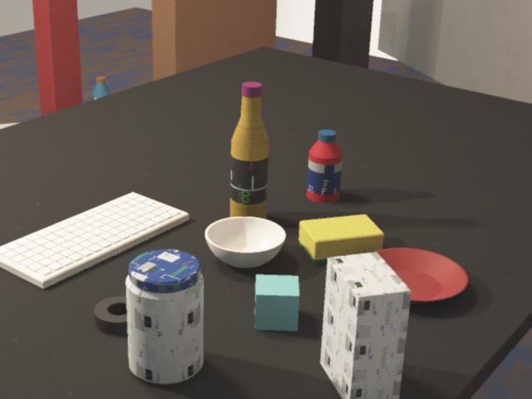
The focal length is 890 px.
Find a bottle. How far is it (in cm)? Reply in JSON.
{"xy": [249, 158], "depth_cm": 139.9}
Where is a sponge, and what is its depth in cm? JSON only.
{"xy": [339, 237], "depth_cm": 133.4}
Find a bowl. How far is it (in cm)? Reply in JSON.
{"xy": [244, 239], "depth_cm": 137.6}
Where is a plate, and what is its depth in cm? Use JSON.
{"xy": [426, 273], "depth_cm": 131.3}
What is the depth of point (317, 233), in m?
1.344
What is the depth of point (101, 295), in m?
1.233
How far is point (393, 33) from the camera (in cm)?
599.9
